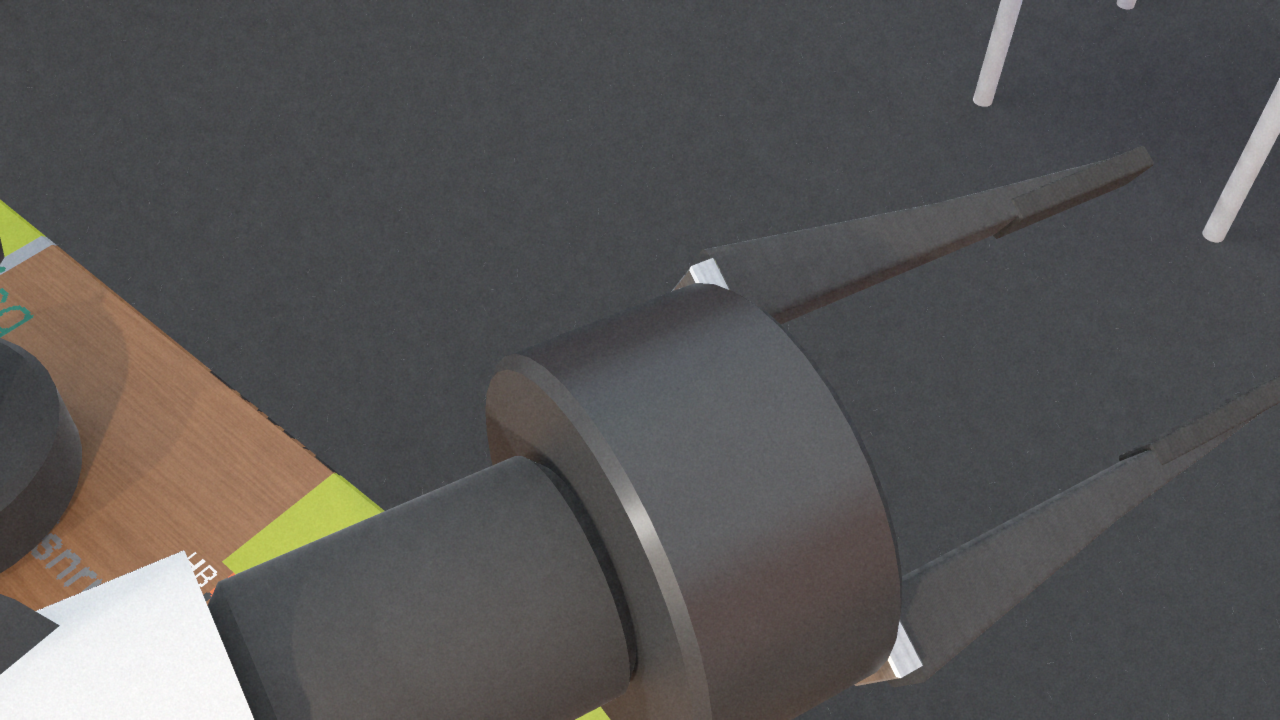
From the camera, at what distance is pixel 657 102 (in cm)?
182.7

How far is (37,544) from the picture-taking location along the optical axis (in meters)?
0.45

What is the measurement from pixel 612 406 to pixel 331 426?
1272 mm

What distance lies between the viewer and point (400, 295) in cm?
156.1

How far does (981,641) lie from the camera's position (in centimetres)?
127.1

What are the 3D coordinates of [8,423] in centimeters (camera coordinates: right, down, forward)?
(-22.6, 2.3, 45.0)

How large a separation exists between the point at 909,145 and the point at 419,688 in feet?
5.50

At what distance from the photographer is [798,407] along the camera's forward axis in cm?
20.6

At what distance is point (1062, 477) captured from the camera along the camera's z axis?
1.41 meters

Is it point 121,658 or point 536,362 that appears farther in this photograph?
point 536,362

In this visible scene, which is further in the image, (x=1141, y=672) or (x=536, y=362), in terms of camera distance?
(x=1141, y=672)

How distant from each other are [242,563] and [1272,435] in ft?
4.36

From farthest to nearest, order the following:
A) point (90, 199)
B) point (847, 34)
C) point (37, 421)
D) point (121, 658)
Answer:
point (847, 34) → point (90, 199) → point (37, 421) → point (121, 658)

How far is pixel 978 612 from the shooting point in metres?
0.24

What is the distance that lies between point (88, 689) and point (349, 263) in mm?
1457

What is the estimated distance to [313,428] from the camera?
1422mm

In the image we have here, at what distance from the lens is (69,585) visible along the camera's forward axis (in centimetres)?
44.8

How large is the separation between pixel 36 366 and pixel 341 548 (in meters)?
0.32

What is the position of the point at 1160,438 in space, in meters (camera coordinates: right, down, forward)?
(0.110, 0.017, 0.265)

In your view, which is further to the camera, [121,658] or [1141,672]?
[1141,672]

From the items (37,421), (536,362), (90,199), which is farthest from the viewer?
(90,199)

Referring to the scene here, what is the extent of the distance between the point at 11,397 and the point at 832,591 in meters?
0.36

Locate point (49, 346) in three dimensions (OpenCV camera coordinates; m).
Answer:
(-0.244, -0.006, 0.520)
